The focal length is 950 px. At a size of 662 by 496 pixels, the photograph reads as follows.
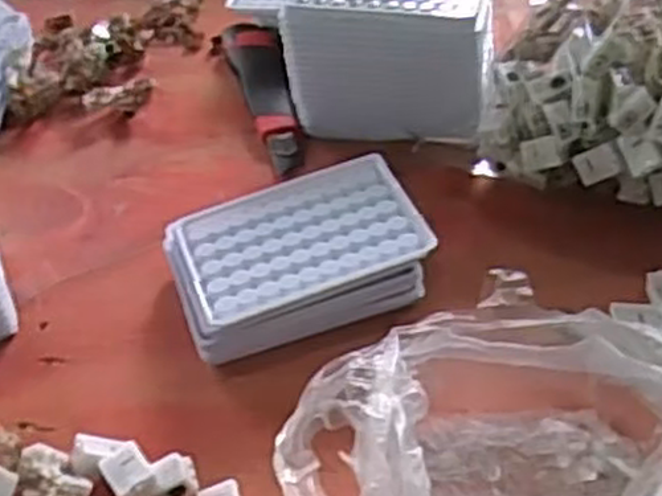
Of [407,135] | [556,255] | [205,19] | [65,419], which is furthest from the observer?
[205,19]

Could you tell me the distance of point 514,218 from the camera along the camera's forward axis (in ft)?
1.938

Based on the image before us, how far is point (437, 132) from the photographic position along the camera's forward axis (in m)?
0.637

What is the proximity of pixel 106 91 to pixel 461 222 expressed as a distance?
29.1 centimetres

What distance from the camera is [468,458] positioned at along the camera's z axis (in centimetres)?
46.4

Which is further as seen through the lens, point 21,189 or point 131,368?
point 21,189

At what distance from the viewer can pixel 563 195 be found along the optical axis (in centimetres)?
60.3

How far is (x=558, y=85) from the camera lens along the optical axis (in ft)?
1.820

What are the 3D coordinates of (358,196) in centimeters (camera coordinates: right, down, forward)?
(1.6, -3.0, 55.6)

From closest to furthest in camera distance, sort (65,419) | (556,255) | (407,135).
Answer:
1. (65,419)
2. (556,255)
3. (407,135)

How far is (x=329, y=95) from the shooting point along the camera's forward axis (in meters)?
0.645

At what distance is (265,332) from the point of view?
1.686 feet

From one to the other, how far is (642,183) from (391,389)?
23.2cm

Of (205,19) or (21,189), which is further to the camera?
(205,19)

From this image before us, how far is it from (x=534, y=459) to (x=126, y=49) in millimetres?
475

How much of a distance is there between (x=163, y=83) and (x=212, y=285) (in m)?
0.265

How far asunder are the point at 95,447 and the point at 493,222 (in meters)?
0.271

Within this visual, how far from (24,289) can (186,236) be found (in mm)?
109

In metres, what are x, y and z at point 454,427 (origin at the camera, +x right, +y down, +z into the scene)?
(0.063, 0.091, 0.476)

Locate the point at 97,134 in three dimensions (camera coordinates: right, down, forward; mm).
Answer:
(-166, -81, 690)

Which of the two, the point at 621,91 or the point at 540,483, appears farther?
the point at 621,91

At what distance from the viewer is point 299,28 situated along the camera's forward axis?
616 mm

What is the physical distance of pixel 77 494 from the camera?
17.38 inches
